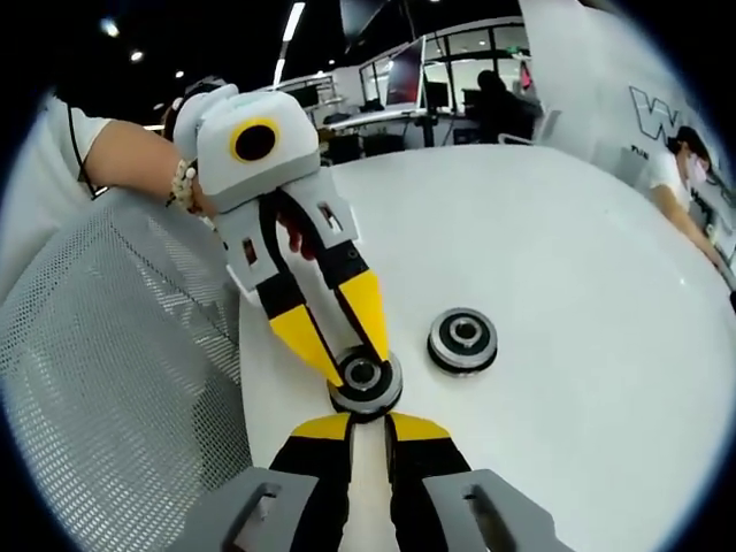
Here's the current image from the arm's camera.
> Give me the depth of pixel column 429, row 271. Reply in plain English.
That's 0.207 m.
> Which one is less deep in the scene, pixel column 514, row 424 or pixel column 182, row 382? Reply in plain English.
That would be pixel column 514, row 424.
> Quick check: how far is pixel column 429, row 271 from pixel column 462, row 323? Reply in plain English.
0.078 m or so.
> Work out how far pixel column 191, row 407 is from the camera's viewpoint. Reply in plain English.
About 0.123 m.
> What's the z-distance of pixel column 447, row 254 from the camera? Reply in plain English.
0.222 m or so.
